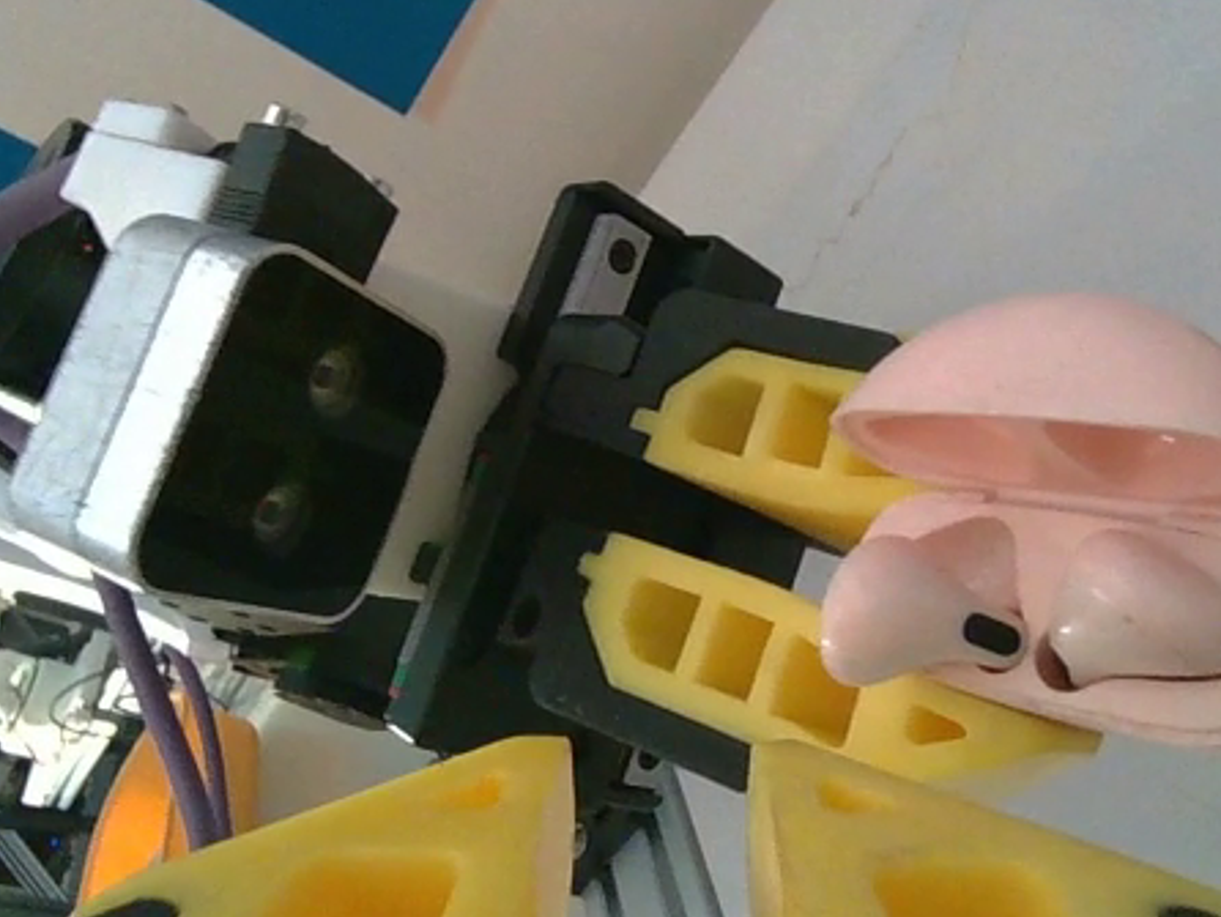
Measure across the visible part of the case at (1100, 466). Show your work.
Real span ≈ 4.1 cm
Edge pixels: (1075, 723), (1117, 301)
Span in the image = √((1117 − 1075)² + (723 − 301)²) = 424 px
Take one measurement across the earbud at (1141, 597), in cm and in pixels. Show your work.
Real span ≈ 1.3 cm
Edge pixels: (1137, 535), (1147, 677)
Span in the image = √((1147 − 1137)² + (677 − 535)²) = 142 px
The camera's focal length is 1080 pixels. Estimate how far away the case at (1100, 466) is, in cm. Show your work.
Distance = focal length × real span / span in the image = 1080 × 4.1 / 424 = 10.4 cm
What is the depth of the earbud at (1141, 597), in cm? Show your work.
Distance = focal length × real span / span in the image = 1080 × 1.3 / 142 = 9.9 cm
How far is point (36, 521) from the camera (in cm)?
11.8
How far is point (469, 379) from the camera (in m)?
0.178
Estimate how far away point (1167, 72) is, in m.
0.341
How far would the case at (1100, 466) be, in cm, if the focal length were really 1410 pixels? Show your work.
Distance = focal length × real span / span in the image = 1410 × 4.1 / 424 = 13.6 cm
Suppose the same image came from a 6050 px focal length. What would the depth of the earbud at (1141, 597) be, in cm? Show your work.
Distance = focal length × real span / span in the image = 6050 × 1.3 / 142 = 55.4 cm
